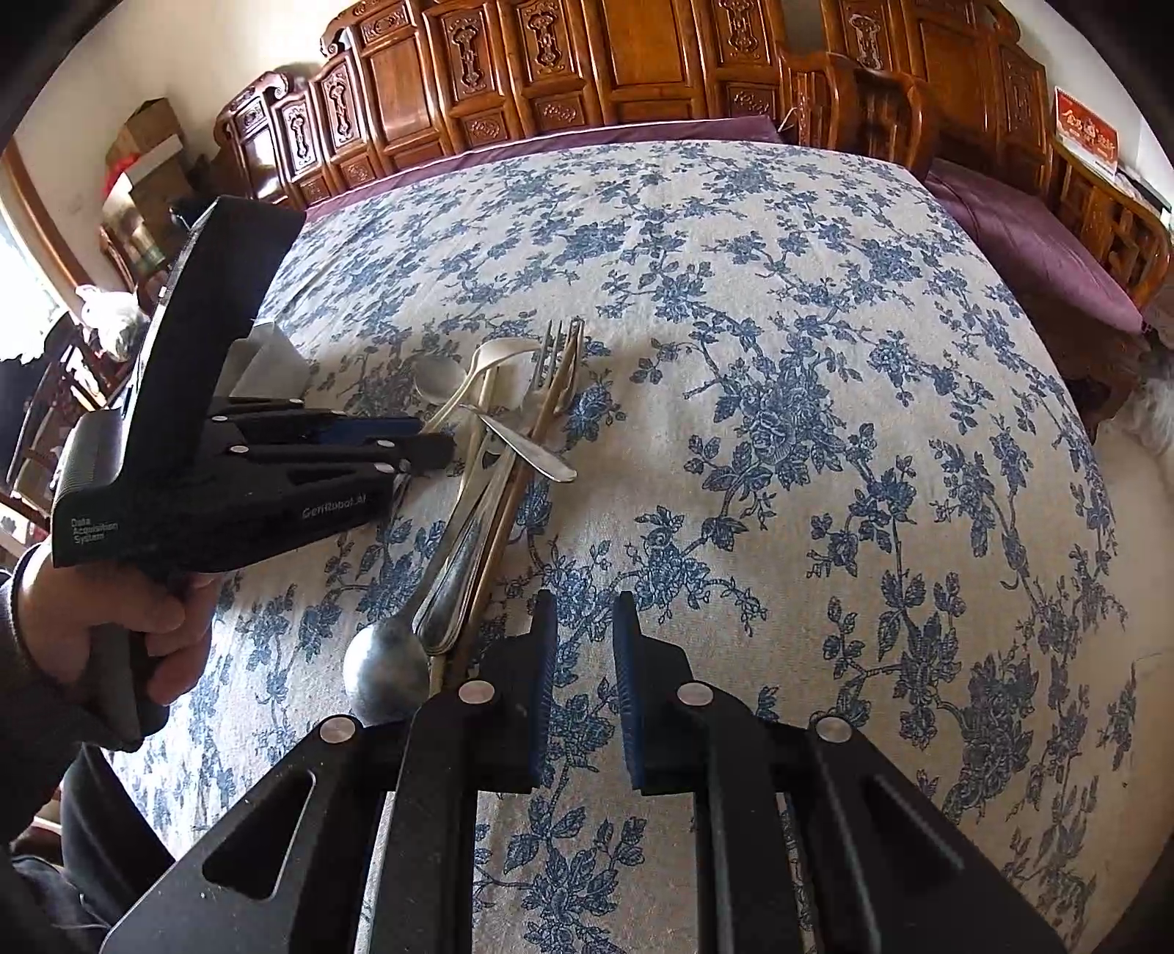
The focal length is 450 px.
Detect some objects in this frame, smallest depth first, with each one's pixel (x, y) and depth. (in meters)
1. metal spoon: [385, 675], 0.158 m
2. wooden chopstick: [458, 661], 0.163 m
3. metal fork: [441, 620], 0.169 m
4. metal spoon: [437, 379], 0.251 m
5. purple seat cushion: [759, 128], 0.688 m

